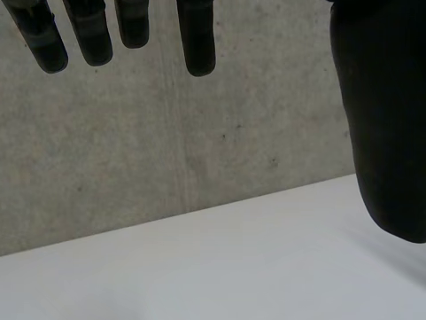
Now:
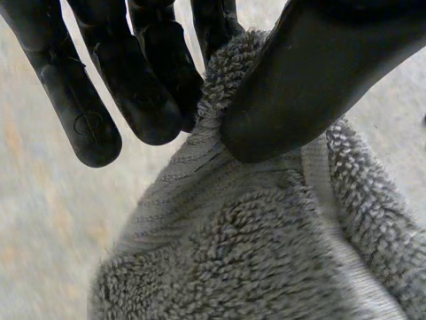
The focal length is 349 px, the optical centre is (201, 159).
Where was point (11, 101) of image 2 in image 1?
out of view
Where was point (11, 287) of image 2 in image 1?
out of view
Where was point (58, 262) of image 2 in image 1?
out of view
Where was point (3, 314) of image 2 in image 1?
out of view
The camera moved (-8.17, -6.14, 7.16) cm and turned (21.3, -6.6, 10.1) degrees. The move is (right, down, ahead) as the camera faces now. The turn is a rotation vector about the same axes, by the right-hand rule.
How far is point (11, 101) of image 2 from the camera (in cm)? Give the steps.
In image 1: out of view, so can't triangulate
Depth by eye ≈ 59.9 cm
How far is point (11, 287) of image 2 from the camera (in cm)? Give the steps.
In image 1: out of view, so can't triangulate
Depth by eye ≈ 54.6 cm
